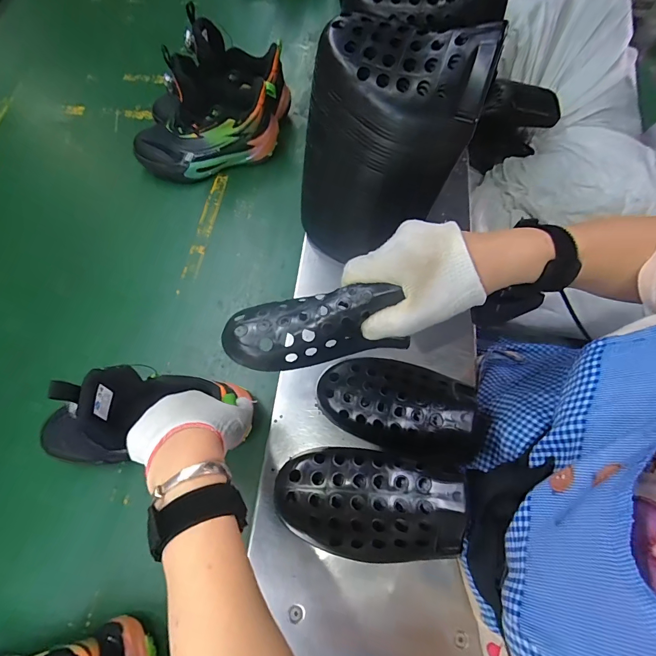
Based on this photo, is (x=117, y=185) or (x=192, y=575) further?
(x=117, y=185)

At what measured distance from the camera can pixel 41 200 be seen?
2.007 ft

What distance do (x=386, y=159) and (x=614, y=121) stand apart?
55.1 centimetres

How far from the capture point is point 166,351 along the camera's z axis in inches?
19.26

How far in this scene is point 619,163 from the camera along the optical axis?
0.548 metres

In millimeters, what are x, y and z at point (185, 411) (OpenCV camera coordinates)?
(-120, 70, 308)

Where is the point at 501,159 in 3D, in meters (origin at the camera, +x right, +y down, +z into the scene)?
(0.311, -0.302, 0.656)

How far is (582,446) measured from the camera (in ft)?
0.791

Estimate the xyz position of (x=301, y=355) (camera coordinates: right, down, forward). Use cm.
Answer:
(-2.0, 2.1, 28.4)

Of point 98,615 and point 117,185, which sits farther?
point 117,185

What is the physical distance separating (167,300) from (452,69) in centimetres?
43.4

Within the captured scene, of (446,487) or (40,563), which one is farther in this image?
(40,563)

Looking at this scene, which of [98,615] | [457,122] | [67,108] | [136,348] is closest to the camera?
[457,122]

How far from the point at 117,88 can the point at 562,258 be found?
840 mm

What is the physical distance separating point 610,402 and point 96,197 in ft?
2.433

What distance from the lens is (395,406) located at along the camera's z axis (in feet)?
1.069

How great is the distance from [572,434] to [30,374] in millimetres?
602

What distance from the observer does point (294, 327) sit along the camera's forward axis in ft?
0.908

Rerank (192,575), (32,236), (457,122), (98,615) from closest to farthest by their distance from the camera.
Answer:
(192,575), (457,122), (98,615), (32,236)

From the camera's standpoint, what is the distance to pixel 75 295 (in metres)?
0.526

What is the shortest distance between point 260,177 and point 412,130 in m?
0.352

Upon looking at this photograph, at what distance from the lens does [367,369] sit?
35.4cm

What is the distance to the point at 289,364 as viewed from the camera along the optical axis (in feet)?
0.940
